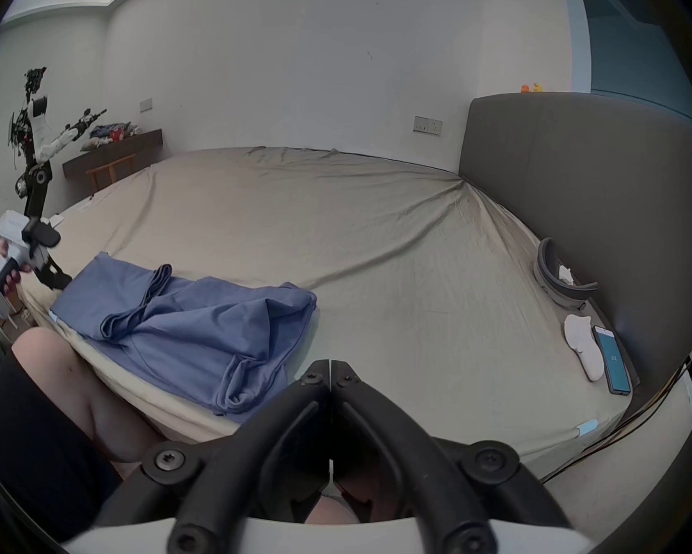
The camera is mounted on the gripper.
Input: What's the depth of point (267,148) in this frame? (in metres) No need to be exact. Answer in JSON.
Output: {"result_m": 1.27}
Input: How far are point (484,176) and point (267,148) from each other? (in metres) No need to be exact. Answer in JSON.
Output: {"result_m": 1.26}
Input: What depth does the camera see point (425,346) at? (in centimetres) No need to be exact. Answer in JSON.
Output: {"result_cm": 27}
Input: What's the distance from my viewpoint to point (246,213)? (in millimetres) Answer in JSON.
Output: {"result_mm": 511}
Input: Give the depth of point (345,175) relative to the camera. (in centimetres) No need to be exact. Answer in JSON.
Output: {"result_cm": 84}
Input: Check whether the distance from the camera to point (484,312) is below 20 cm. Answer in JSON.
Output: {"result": false}
